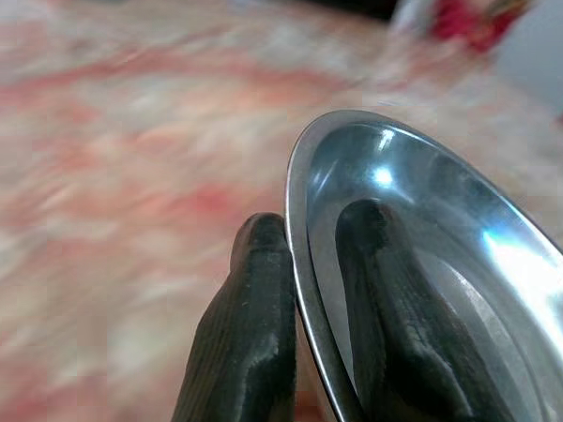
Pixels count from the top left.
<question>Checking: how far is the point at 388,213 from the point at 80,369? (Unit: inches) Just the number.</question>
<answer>5.5</answer>
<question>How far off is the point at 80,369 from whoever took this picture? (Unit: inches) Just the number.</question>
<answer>6.1</answer>
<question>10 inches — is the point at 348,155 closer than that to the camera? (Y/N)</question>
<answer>Y.</answer>
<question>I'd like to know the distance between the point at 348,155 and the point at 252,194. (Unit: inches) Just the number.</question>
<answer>4.2</answer>
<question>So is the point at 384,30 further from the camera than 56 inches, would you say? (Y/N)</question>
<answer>N.</answer>
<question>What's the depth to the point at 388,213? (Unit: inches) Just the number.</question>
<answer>3.6</answer>
